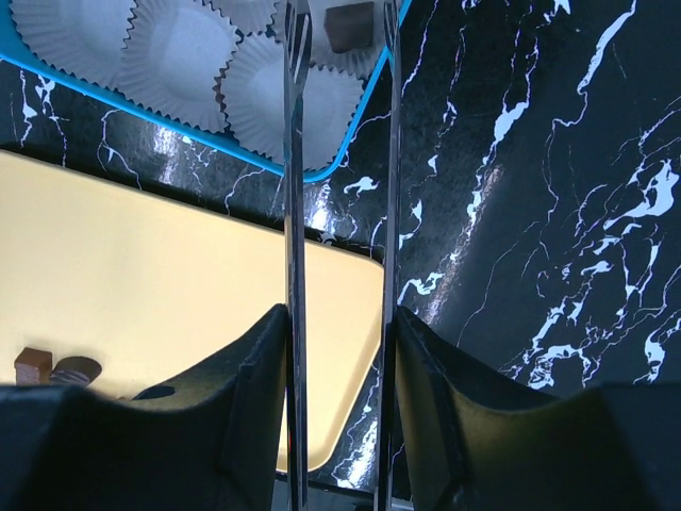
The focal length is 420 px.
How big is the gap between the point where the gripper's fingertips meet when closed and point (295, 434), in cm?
4.5

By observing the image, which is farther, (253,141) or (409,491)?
(409,491)

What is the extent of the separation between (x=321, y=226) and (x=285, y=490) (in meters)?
0.274

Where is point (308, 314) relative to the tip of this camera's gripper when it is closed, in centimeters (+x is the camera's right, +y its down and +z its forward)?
(-2.6, 2.2, 17.0)

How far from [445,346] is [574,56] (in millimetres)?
239

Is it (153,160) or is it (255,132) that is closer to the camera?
(255,132)

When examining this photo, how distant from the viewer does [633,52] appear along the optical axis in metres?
0.252

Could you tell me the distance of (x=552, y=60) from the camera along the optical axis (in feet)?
0.828

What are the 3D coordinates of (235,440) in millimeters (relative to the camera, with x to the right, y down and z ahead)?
(-20, 32, 75)

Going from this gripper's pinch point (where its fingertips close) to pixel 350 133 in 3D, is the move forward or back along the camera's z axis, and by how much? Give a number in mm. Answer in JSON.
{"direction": "forward", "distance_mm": 66}

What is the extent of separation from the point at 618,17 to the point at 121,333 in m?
0.400

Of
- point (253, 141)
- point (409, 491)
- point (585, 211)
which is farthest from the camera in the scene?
point (409, 491)

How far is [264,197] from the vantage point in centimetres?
28.4

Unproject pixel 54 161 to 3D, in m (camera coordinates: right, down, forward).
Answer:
(-0.190, -0.065, 0.270)

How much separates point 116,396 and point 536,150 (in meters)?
0.378

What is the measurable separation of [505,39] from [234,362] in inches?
9.85

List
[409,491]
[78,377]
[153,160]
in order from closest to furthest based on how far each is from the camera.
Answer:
[153,160] → [78,377] → [409,491]

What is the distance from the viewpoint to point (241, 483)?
7.8cm

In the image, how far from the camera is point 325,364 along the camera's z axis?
33.9 cm

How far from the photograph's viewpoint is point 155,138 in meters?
0.266

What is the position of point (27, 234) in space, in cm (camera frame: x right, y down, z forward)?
(-22.1, -1.8, 28.7)

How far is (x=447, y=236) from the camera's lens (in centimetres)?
29.9

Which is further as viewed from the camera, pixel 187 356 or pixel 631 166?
pixel 187 356

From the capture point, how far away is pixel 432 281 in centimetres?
31.3

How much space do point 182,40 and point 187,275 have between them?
15.4cm

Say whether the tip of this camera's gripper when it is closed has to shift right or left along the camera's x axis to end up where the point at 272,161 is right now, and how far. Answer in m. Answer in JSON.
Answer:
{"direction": "left", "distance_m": 0.041}

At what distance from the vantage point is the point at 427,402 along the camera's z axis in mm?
86
